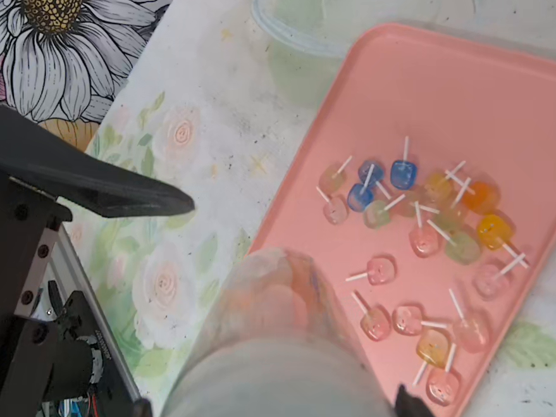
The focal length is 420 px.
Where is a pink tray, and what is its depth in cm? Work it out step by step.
Location: (470, 85)
Endpoints: (306, 135), (545, 263)
Span in pixels = sqrt((545 - 306)^2 + (263 - 135)^2) = 271 px
Real span: about 22.8 cm
Depth = focal length * real span / span in pixels = 420 * 22.8 / 271 = 35.3 cm
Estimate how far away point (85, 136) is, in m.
0.709
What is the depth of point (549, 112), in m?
0.317
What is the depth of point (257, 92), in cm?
50.0
